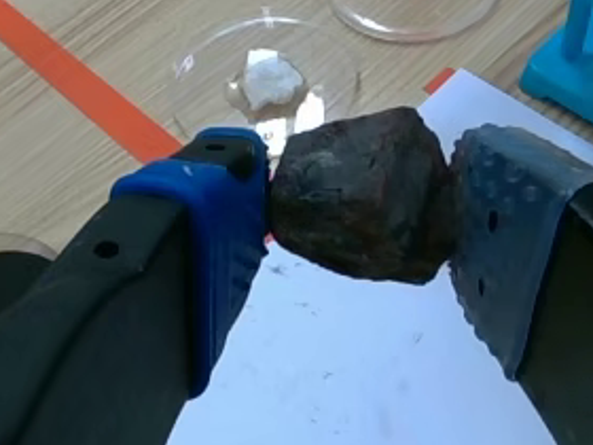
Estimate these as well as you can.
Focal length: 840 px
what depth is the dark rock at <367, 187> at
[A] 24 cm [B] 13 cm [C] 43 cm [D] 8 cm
B
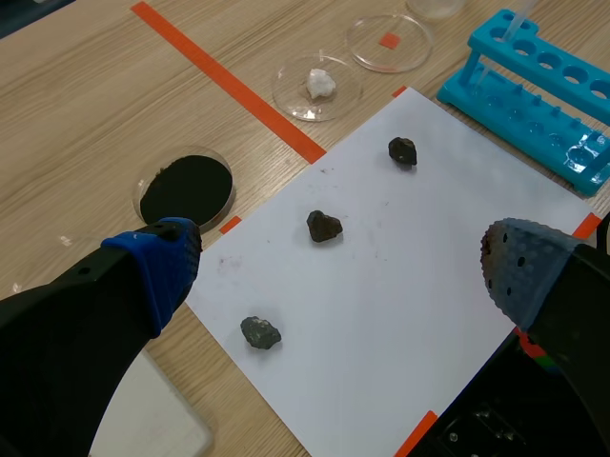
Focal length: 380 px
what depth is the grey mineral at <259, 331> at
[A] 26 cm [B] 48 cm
A
